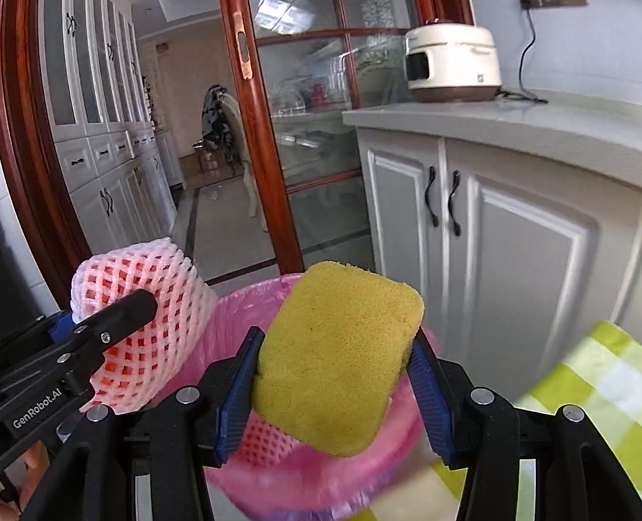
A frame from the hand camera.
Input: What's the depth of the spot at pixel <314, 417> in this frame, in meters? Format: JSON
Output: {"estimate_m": 0.094}
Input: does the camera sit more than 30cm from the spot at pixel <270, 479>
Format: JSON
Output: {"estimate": false}
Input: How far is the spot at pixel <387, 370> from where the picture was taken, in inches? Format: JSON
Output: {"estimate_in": 3.8}
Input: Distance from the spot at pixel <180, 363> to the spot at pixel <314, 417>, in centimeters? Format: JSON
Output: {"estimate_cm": 12.0}
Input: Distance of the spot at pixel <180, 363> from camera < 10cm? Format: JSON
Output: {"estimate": false}
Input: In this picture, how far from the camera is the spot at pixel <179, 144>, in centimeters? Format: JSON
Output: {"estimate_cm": 457.2}
